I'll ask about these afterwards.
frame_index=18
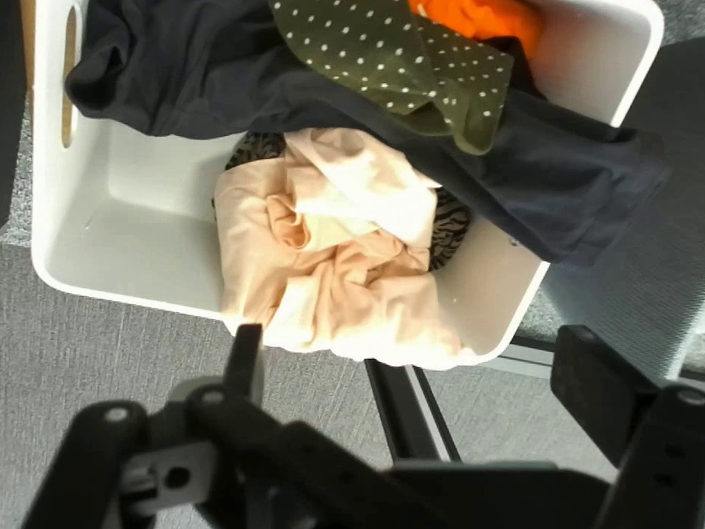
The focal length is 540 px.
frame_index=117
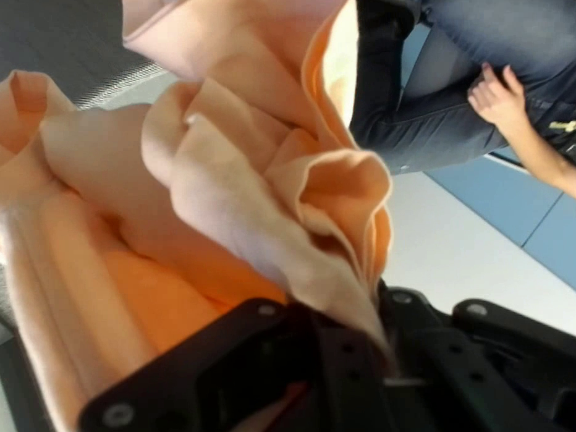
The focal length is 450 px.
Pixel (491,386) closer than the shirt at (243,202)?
Yes.
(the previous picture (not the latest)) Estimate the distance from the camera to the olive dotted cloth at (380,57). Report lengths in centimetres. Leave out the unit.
33.7
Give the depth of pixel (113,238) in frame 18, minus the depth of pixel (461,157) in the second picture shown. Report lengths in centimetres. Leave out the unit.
-60.7
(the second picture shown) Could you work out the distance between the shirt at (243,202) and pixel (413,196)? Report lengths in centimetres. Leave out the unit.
195.2
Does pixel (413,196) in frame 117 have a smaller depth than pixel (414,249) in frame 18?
No.
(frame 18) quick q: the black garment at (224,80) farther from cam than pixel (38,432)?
No.
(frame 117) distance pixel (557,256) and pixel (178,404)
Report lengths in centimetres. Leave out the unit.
192.7
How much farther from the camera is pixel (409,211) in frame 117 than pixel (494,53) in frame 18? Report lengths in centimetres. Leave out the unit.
154.6
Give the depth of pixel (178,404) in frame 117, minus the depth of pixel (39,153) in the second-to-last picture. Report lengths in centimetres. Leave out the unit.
-25.9
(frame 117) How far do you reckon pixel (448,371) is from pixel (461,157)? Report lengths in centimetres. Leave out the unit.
107.0
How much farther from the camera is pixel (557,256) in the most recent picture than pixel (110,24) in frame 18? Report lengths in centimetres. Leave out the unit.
136.2
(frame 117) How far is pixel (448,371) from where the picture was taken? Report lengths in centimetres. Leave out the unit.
9.2
